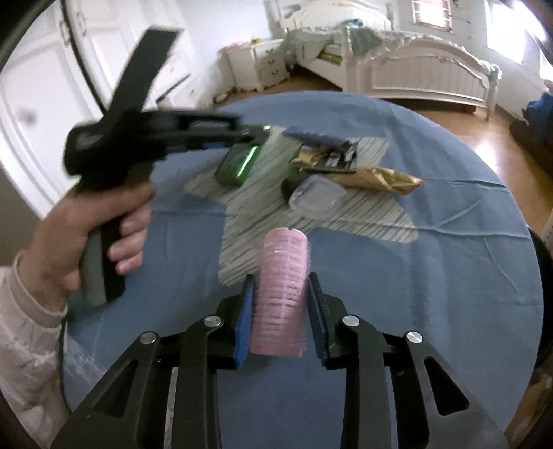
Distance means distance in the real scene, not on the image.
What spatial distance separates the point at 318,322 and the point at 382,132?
24.0 centimetres

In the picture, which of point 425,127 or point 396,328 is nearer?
point 396,328

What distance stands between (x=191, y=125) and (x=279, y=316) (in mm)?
124

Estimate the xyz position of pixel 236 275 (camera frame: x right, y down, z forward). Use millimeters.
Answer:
(-32, 34, 158)

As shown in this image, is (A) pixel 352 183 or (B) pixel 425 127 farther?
(B) pixel 425 127

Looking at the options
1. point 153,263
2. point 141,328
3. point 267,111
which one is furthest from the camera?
point 267,111

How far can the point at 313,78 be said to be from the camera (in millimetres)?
2124

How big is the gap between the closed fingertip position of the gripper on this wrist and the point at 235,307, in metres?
0.04

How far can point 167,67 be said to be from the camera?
932 millimetres

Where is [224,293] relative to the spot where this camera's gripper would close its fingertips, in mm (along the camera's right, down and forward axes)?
(-41, 10, 21)

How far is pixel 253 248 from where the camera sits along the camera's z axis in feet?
0.56

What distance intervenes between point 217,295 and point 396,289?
13.0 cm

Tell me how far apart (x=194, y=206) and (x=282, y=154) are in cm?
11.2

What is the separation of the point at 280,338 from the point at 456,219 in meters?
0.18

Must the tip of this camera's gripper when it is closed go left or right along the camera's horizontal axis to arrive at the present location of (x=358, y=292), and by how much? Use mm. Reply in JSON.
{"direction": "right", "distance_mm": 53}

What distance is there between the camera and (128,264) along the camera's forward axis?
0.438ft

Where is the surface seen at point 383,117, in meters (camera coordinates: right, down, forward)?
(0.145, -0.155, 0.240)

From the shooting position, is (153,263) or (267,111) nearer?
(153,263)

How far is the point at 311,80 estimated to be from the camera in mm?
2080

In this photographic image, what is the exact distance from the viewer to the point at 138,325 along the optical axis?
0.14m

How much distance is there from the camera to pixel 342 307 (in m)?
0.10

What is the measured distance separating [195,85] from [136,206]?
1647 mm

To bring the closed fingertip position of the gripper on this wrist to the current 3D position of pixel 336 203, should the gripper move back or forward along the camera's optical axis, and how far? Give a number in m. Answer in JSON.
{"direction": "forward", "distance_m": 0.051}

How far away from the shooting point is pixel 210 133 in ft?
0.39

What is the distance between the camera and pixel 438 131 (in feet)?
0.69

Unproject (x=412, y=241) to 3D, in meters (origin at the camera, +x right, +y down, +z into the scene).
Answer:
(0.106, 0.010, 0.145)

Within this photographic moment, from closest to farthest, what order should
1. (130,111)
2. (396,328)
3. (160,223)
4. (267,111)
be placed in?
(130,111)
(396,328)
(160,223)
(267,111)
